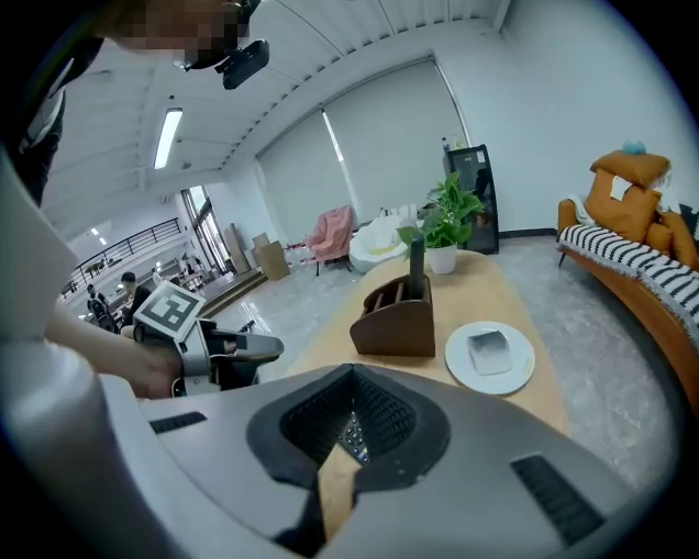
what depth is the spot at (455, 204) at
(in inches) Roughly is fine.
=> 16 in
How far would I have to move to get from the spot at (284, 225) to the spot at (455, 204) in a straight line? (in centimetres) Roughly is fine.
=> 341 cm
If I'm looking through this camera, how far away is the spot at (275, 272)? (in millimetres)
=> 3078 mm
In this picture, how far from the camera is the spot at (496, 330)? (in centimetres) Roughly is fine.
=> 24 cm
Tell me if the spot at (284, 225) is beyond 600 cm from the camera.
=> nope
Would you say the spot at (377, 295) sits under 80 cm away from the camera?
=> yep
